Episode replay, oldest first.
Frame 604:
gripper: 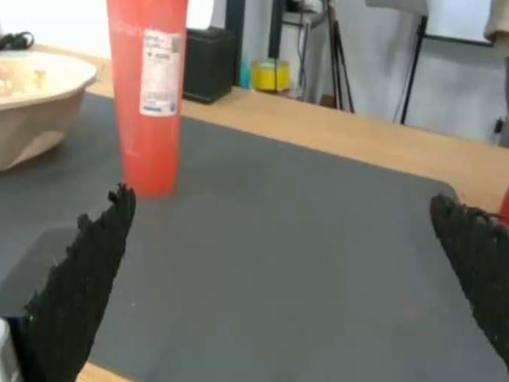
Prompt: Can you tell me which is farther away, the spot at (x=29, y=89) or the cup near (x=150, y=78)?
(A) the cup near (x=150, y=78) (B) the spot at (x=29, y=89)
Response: (B) the spot at (x=29, y=89)

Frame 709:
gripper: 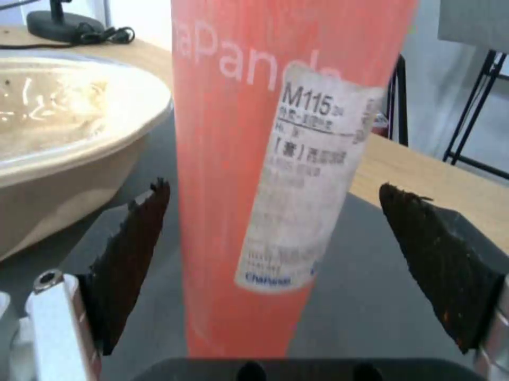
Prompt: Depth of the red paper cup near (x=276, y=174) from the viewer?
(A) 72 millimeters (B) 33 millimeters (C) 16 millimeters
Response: (A) 72 millimeters

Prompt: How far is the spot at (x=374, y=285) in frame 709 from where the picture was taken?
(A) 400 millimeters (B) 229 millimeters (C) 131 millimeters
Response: (B) 229 millimeters

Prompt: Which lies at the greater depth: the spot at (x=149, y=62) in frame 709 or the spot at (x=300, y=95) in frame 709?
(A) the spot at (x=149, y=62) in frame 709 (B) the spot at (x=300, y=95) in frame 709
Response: (A) the spot at (x=149, y=62) in frame 709

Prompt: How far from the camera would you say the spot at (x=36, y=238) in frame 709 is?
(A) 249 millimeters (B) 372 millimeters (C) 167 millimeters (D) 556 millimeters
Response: (C) 167 millimeters

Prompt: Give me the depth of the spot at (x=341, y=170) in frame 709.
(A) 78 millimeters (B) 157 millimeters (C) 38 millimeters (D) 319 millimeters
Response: (A) 78 millimeters

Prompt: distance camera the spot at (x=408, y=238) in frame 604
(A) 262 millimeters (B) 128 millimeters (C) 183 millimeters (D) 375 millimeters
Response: (D) 375 millimeters

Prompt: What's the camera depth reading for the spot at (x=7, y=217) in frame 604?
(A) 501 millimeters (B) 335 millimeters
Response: (B) 335 millimeters

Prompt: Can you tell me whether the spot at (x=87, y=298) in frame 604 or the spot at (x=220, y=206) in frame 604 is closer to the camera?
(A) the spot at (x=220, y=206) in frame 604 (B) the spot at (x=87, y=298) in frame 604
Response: (B) the spot at (x=87, y=298) in frame 604

